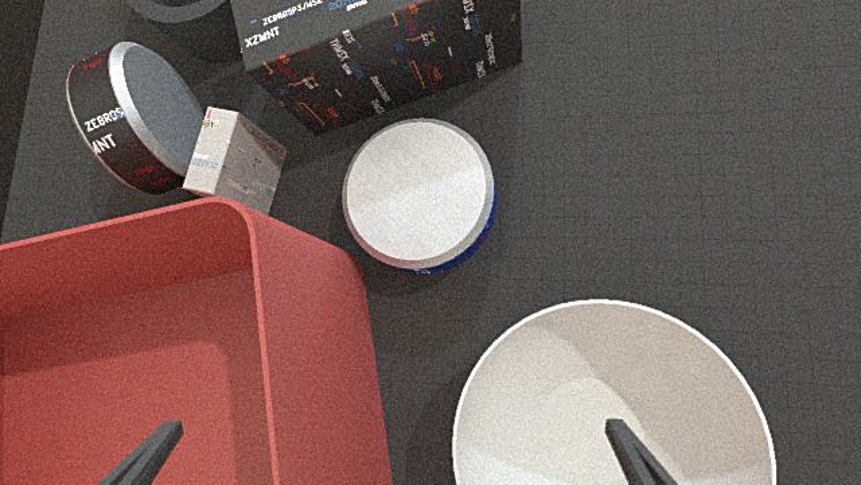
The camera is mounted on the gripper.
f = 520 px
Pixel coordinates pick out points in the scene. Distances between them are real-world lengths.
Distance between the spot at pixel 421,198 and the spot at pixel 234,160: 10.6 centimetres
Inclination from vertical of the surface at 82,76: 75 deg
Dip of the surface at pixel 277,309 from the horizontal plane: 90 deg
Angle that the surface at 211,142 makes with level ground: 0 deg
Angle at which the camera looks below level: 75 deg
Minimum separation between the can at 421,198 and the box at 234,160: 5.7 centimetres
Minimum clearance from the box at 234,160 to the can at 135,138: 1.5 centimetres
